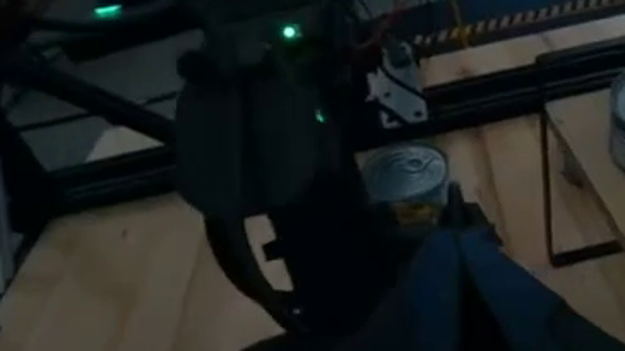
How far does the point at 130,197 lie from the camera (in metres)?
0.66

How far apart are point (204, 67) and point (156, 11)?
85.4 centimetres

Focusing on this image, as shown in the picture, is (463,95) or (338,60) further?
(463,95)

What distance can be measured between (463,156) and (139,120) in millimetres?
333

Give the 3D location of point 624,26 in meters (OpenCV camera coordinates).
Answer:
(0.399, -0.192, 0.655)

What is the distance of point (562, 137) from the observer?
0.31m

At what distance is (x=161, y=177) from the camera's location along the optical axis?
66.1 centimetres

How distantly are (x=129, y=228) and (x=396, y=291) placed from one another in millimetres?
584

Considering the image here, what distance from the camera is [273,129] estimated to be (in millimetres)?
225

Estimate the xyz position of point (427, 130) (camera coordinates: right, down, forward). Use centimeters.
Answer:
(12.5, -4.8, 59.4)

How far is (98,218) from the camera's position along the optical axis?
25.85 inches

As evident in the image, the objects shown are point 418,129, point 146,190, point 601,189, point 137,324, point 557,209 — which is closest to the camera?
point 601,189

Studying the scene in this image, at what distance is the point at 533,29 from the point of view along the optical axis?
2.27m

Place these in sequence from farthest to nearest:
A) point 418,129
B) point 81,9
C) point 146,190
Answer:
1. point 81,9
2. point 146,190
3. point 418,129

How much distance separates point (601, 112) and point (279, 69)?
203mm

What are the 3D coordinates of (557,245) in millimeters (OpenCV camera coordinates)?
(198, 58, 428)

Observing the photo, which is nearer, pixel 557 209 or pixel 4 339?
pixel 557 209

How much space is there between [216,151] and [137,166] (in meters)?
0.49

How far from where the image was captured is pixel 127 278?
1.827 feet

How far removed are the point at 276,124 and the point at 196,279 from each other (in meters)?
0.33

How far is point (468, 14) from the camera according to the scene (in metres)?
2.57

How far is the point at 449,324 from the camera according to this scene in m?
0.07

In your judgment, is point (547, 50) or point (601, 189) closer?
point (601, 189)
